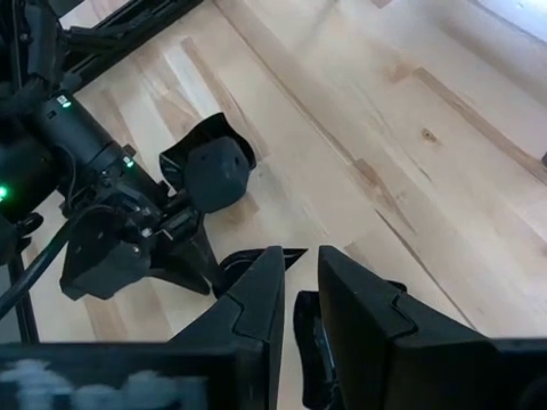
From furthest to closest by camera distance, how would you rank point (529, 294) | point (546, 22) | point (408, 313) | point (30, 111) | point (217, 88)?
point (217, 88) → point (546, 22) → point (529, 294) → point (30, 111) → point (408, 313)

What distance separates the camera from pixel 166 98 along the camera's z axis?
1.539 ft

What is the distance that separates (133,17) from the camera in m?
0.531

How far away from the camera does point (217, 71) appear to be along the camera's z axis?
461 mm

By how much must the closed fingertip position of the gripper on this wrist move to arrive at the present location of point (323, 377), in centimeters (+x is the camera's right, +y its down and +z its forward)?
(2.7, 11.3, 17.0)

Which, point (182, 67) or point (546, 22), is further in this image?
point (182, 67)

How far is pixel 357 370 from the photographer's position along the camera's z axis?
77mm

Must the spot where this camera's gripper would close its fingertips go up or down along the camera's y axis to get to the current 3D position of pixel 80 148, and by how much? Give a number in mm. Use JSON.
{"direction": "up", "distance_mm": 57}

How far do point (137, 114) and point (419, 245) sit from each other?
1.221 ft

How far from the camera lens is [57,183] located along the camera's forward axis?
245 mm

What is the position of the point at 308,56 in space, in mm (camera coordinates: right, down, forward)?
(40, -172, 426)

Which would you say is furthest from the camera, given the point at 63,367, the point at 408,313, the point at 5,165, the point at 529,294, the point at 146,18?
the point at 146,18

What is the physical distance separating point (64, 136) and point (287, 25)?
313mm

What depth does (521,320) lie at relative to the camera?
0.895 feet

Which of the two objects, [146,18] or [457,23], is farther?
[146,18]

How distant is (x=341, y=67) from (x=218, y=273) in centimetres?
25.8

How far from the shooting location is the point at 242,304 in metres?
0.069

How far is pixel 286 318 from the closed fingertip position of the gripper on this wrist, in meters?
0.229

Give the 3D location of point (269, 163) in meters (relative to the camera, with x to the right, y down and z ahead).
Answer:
(-0.004, -0.044, 0.388)

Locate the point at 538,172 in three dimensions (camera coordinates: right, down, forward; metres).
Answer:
(0.222, -0.027, 0.307)

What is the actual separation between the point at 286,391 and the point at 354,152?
0.736 ft

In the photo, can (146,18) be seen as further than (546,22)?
Yes

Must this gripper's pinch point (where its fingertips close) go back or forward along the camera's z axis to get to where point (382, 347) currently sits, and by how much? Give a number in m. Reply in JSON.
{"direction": "back", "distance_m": 0.045}

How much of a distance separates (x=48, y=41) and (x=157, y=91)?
26.1 cm

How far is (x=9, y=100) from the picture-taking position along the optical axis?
0.211 meters

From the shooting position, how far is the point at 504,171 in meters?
0.316

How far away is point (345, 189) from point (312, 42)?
19.4 centimetres
